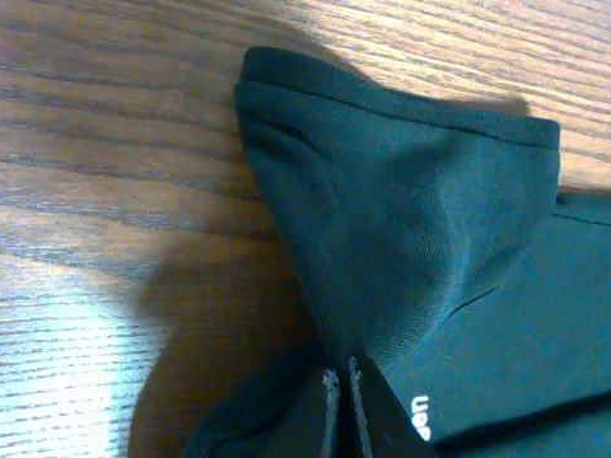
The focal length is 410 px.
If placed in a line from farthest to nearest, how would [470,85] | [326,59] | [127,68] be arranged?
1. [470,85]
2. [326,59]
3. [127,68]

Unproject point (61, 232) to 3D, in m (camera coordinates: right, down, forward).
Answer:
(-0.081, 0.001, 0.146)

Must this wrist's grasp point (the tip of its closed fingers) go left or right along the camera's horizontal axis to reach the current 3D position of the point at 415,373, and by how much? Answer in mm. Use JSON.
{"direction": "right", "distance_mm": 44}

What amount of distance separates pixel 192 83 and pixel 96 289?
8.1cm

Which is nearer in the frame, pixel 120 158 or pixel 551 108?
pixel 120 158

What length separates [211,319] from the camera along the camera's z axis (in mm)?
164

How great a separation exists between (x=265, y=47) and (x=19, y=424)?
0.158 m

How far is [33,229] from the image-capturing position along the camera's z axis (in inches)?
5.66

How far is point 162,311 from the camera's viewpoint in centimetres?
15.8

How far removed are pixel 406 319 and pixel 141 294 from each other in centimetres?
10.4

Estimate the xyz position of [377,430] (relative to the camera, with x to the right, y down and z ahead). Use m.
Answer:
(0.011, 0.030, 0.060)

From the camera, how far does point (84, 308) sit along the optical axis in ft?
0.493

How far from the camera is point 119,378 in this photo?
0.509ft

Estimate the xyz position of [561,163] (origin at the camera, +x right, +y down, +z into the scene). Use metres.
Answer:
(0.142, -0.036, 0.215)

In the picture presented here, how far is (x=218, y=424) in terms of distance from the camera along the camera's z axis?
16.3cm

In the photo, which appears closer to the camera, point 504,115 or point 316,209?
point 316,209

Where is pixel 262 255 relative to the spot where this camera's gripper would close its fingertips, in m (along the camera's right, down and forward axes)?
(-0.025, -0.023, 0.073)

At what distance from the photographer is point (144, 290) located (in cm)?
15.6

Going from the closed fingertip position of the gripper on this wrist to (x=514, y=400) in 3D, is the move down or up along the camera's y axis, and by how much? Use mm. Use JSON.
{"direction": "down", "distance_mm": 60}

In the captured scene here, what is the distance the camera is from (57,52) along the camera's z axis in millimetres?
142

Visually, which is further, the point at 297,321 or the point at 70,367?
the point at 297,321

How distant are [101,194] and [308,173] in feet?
0.243

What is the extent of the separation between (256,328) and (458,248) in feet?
0.311

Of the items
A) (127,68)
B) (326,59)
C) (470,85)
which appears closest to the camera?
(127,68)

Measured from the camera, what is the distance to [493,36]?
194 millimetres

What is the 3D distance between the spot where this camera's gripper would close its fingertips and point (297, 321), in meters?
0.081
